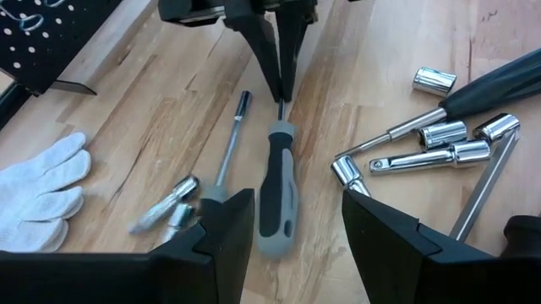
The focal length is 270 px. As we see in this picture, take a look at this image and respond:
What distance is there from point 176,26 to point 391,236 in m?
0.399

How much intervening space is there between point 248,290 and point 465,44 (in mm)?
259

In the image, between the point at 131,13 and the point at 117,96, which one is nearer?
the point at 117,96

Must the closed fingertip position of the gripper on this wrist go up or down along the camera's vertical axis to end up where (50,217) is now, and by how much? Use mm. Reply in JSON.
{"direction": "down", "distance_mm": 39}

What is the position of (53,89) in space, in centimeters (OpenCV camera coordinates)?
(-31.6, -9.3, 38.9)

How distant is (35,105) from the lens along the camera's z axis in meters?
0.384

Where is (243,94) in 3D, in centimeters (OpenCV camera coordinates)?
(-2.8, -5.9, 26.8)

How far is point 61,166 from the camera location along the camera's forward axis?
285 mm

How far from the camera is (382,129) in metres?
0.211

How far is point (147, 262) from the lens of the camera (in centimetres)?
3.5

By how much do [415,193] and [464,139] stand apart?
49mm

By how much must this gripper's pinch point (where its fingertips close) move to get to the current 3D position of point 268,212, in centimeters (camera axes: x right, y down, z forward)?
(-1.3, 2.0, 7.5)

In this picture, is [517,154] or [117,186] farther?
[117,186]

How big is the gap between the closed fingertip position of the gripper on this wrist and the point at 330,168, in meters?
0.104

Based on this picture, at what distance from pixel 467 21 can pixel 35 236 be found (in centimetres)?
42.8

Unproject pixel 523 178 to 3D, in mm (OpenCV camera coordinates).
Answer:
(155, 15, 168)

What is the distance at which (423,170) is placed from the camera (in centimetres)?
18.7

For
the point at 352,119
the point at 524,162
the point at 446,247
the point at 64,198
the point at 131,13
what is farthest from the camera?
the point at 131,13

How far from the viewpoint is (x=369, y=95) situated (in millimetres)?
229

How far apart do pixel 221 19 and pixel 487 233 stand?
34.8 cm

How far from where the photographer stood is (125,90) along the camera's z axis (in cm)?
33.7

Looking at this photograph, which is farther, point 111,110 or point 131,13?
point 131,13

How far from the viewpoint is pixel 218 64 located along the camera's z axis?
307 mm

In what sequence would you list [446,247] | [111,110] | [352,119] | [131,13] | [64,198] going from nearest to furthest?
1. [446,247]
2. [352,119]
3. [64,198]
4. [111,110]
5. [131,13]

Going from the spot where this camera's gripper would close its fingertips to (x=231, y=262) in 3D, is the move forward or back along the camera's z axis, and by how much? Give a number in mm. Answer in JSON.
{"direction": "back", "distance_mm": 37}

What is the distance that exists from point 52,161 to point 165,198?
161 mm

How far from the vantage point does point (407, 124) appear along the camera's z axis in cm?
19.5
